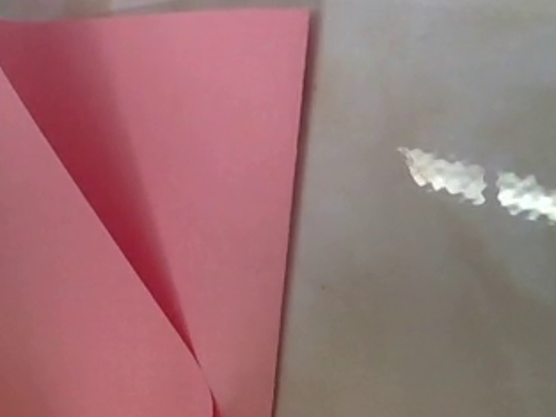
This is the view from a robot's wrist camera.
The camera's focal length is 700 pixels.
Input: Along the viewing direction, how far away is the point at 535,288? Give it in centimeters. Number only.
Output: 7.0
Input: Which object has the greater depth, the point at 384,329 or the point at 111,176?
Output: point at 111,176
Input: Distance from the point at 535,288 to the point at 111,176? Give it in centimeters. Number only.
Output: 6.0
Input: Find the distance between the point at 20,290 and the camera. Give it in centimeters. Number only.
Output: 11.4
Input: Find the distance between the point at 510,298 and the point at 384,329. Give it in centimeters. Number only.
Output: 1.4
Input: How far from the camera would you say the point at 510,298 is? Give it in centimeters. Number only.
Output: 7.2
